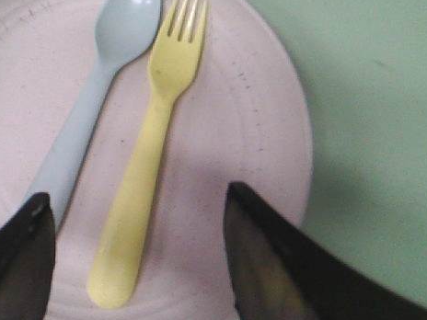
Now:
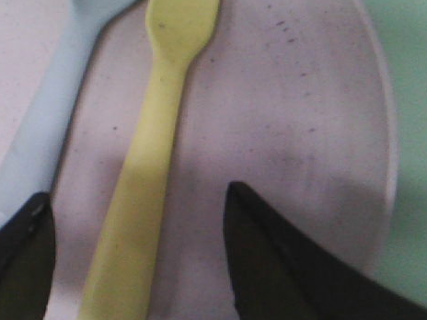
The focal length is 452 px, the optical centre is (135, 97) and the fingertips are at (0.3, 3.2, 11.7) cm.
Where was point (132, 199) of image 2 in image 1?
[132, 190]
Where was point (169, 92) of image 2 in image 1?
[161, 118]
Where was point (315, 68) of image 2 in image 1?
[263, 107]
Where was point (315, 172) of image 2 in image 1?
[261, 177]
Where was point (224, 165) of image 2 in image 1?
[198, 171]
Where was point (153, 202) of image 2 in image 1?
[147, 193]
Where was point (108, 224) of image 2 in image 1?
[114, 207]
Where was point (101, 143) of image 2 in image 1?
[112, 151]
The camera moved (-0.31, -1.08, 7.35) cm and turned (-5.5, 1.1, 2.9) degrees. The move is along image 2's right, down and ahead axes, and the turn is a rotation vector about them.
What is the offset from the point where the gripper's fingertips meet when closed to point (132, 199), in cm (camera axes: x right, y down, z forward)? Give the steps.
Match in image 1: (132, 190)
Lens distortion: small
With the camera's turn undone = (132, 190) rotated by (5.5, -1.1, -2.9) degrees = (127, 146)
Parallax in y = 146 - 199 = -53 px
Pixels from centre = 146 - 97 = 49 px
Depth = (focal length * move down - pixels from centre * move ahead) / parallax = (452 * (-1.08) - 49 * 7.35) / (-53) = (-488.16 - 360.15) / (-53) = -848.31 / (-53) = 16.0 cm
Right of the camera = (x - centre x) * depth / focal length = (132 - 135) * 16.0 / 452 = -0.1 cm
Down from the camera = (y - centre y) * depth / focal length = (199 - 97) * 16.0 / 452 = 3.6 cm
From the fingertips = (right, down, depth) - fingertips = (-0.1, 3.6, 16.0) - (0.3, 3.2, 11.7) = (-0.4, 0.4, 4.3) cm
If I closed now, would that point be between the fingertips? no
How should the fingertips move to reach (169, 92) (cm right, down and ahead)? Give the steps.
Match in image 1: (161, 118)
Lens distortion: small
With the camera's turn undone = (161, 118) rotated by (5.5, -1.1, -2.9) degrees = (152, 73)
Parallax in y = 73 - 92 = -19 px
Pixels from centre = 73 - 97 = -24 px
Depth = (focal length * move down - pixels from centre * move ahead) / parallax = (452 * (-1.08) - (-24) * 7.35) / (-19) = (-488.16 - (-176.4)) / (-19) = -311.76 / (-19) = 16.4 cm
Right of the camera = (x - centre x) * depth / focal length = (169 - 135) * 16.4 / 452 = 1.2 cm
Down from the camera = (y - centre y) * depth / focal length = (92 - 97) * 16.4 / 452 = -0.2 cm
From the fingertips = (right, down, depth) - fingertips = (1.2, -0.2, 16.4) - (0.3, 3.2, 11.7) = (0.9, -3.4, 4.7) cm
If I closed now, would that point be between the fingertips? no
